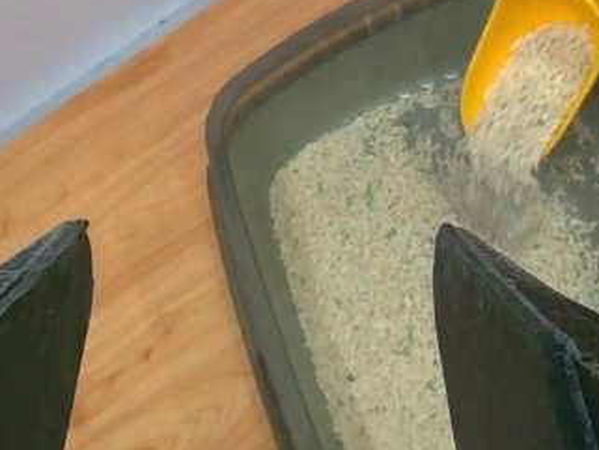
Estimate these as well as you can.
Seen from the camera, the point at (10,168) lies at a depth of 71 cm.
Of the pair the point at (239,282) and the point at (566,348), the one farther out is the point at (239,282).
From the lens, the point at (146,417) is about 56 cm away.
The z-distance from the camera to the point at (297,60) is 51 cm.
In this image, the depth of the point at (430,60) is roughly 56 cm.
Looking through the camera, the point at (357,393) is about 50 cm away.
